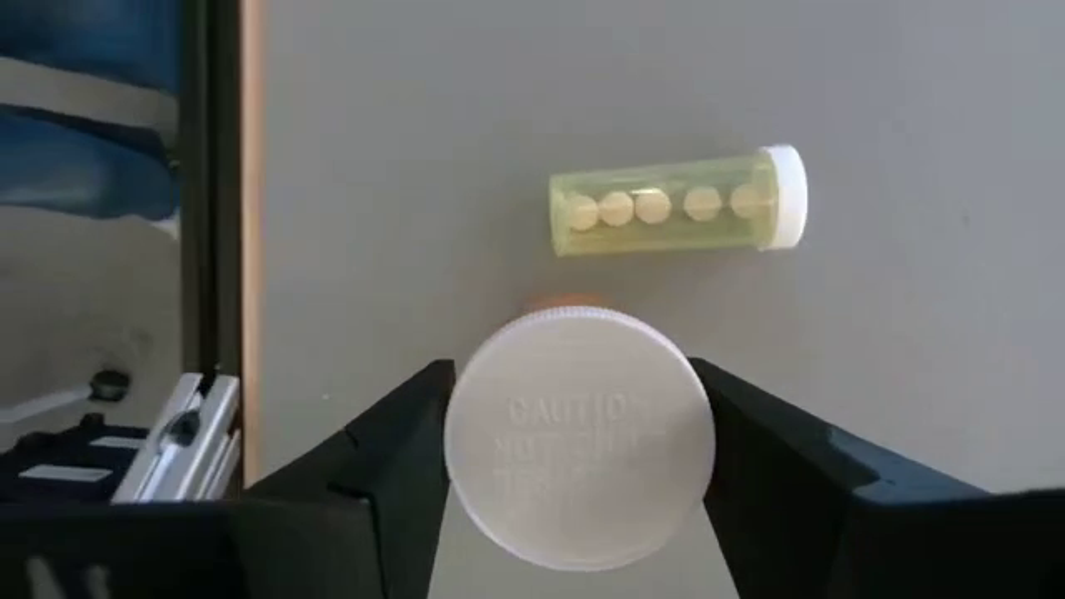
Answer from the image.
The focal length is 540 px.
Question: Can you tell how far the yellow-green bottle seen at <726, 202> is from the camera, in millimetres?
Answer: 131

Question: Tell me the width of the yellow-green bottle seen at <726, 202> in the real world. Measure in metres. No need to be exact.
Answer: 0.02

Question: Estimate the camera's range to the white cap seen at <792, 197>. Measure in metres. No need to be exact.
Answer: 0.13

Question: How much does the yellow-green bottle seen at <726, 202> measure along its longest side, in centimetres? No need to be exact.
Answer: 6

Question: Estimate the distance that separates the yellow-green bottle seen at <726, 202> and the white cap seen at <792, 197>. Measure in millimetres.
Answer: 15

